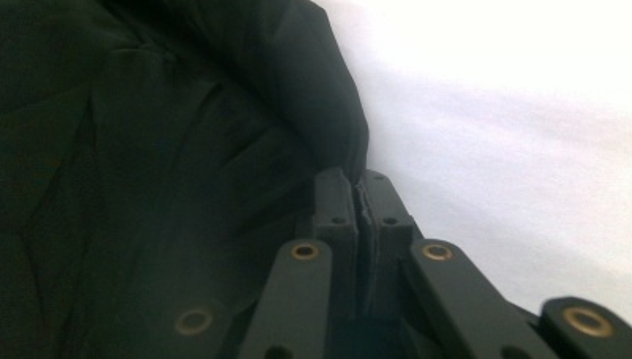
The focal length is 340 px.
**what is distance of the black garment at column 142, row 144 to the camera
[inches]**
7 in.

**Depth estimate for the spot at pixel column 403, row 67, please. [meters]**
0.15 m.

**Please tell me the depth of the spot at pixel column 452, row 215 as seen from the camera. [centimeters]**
12 cm.

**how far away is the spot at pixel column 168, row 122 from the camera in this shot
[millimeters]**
169 mm.

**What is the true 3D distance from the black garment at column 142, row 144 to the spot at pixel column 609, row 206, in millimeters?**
191 mm.

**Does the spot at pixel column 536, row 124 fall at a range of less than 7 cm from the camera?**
No.

